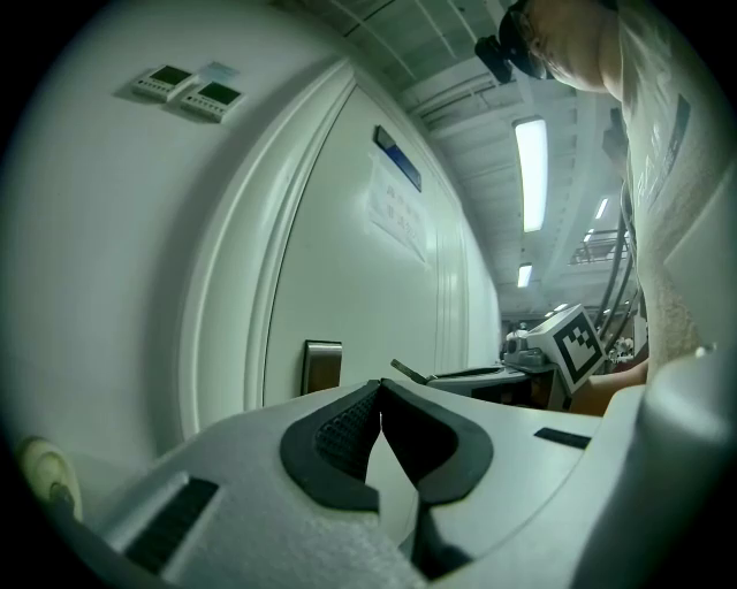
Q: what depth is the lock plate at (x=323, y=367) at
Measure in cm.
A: Around 27.2 centimetres
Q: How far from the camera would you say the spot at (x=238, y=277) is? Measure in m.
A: Around 0.183 metres
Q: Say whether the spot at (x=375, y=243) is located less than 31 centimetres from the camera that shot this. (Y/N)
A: N
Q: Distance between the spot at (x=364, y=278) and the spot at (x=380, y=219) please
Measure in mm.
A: Around 175 millimetres
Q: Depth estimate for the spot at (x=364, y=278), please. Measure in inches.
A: Around 14.6 inches
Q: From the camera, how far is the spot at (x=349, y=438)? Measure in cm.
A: Around 6.7 centimetres
